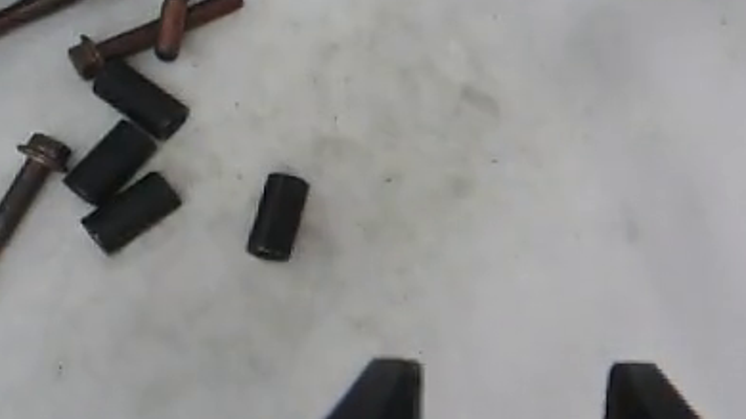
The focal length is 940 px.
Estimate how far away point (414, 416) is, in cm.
10.8
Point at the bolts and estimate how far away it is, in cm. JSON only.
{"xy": [43, 4], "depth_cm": 38.6}
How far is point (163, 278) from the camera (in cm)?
37.6
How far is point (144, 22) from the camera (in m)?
0.403
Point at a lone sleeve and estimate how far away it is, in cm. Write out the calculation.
Pixel: (276, 219)
Edges: (266, 258), (290, 175)
Span in pixels = √((290 - 266)² + (258 - 175)²) = 86 px
Physical span ≈ 3.5 cm
Depth = focal length · physical span / span in pixels = 940 · 3.5 / 86 = 38.3 cm
